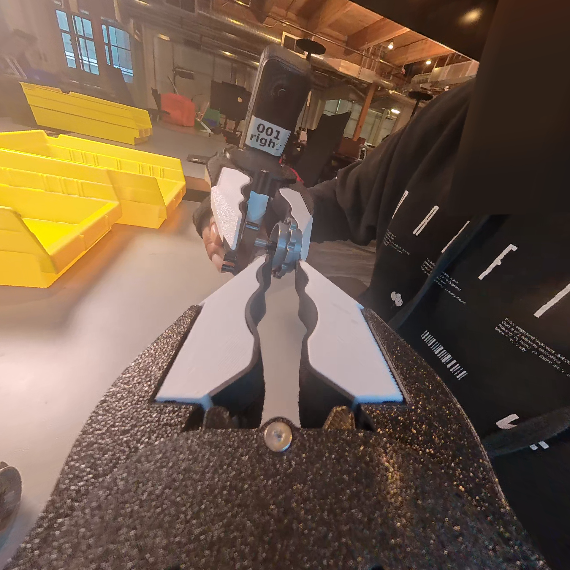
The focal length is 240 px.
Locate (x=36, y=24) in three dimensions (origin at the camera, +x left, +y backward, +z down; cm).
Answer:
(315.3, -302.9, -329.6)

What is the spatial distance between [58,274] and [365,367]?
39.2 centimetres

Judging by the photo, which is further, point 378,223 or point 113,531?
point 378,223

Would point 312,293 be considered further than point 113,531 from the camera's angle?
Yes

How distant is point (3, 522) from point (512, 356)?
12.89 inches

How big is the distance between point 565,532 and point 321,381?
0.700 ft

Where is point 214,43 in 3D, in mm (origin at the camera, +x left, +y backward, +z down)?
(1288, -4386, -4435)

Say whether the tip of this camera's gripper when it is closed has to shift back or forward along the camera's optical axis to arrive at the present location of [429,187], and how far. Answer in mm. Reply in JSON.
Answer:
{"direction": "forward", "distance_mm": 103}

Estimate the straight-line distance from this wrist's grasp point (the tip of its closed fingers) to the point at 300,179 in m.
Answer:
1.084

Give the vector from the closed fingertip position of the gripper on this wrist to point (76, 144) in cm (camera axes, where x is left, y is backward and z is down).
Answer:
(46.7, -38.3, -30.0)

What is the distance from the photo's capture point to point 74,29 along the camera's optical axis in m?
3.424

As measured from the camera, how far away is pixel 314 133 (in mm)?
1267

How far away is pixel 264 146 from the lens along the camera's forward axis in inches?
9.70

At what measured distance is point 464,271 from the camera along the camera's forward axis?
20.6cm

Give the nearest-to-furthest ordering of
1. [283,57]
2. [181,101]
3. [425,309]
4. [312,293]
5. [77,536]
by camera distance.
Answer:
[77,536], [312,293], [283,57], [425,309], [181,101]

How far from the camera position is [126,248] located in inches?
15.67

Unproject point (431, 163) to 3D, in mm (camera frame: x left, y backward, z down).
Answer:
(-161, -263, -134)

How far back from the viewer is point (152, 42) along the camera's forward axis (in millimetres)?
4057

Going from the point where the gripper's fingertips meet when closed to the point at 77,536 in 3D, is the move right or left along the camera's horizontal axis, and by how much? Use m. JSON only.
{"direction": "left", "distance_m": 0.034}

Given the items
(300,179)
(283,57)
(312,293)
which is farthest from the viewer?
(300,179)

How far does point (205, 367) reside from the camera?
0.233 ft

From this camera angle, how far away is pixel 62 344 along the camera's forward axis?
0.234m

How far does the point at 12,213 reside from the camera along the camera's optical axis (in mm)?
227

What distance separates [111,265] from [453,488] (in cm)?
42.8

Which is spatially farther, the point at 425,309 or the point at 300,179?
the point at 300,179

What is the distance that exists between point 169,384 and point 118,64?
5828 millimetres

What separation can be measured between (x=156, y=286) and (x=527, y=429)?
39.6cm
